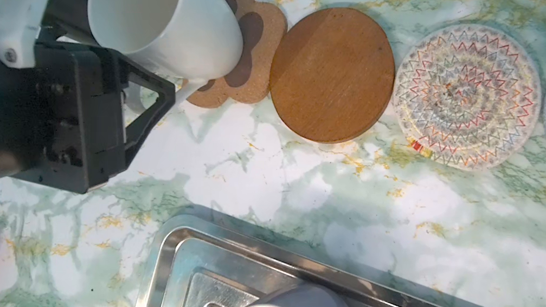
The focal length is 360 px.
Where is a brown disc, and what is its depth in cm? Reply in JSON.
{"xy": [333, 69], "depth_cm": 30.8}
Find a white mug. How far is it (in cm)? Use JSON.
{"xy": [166, 35], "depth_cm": 23.9}
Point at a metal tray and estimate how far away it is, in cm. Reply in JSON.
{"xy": [217, 268], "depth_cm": 32.1}
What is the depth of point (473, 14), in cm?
29.3
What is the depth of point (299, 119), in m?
0.31
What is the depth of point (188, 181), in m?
0.34
